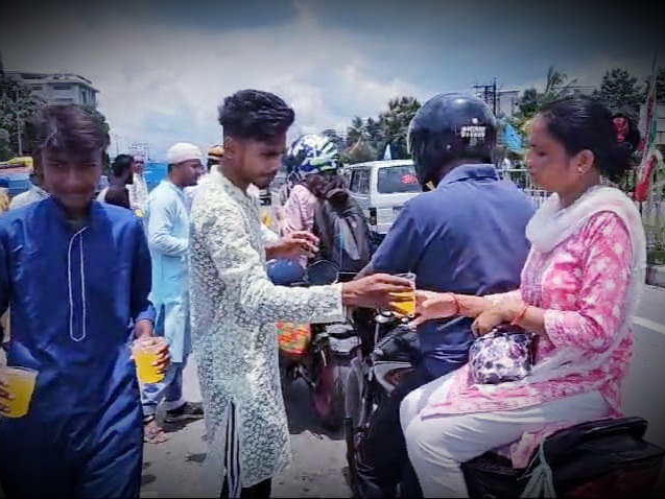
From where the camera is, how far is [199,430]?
3380 millimetres

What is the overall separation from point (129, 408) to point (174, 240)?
6.29 ft

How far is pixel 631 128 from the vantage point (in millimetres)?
1614

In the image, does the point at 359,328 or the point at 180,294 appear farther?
the point at 180,294

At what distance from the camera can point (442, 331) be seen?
1.77m

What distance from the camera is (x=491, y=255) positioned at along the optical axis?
170 cm

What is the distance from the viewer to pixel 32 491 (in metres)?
1.55

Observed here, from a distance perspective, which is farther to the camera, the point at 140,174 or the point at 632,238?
the point at 140,174

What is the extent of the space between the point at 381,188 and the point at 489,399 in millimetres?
7267

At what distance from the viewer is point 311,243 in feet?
6.81

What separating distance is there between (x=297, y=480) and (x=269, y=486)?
84cm

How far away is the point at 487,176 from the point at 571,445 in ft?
2.46

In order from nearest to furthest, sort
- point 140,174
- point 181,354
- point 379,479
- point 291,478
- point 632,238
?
point 632,238
point 379,479
point 291,478
point 181,354
point 140,174

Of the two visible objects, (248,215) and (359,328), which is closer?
(248,215)

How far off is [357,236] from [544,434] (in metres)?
1.79

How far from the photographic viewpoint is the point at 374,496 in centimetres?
206

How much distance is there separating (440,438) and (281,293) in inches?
22.4

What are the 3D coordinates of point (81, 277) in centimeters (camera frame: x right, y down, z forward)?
(-66, 7, 158)

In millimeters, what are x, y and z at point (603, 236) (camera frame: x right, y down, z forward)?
(639, -31, 1455)

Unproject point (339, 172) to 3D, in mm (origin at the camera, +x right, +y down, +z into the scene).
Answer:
(40, -434, 3443)

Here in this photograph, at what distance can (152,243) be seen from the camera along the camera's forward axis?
345cm

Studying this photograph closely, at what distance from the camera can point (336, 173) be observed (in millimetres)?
3392

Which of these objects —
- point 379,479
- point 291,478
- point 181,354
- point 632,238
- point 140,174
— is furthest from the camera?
point 140,174
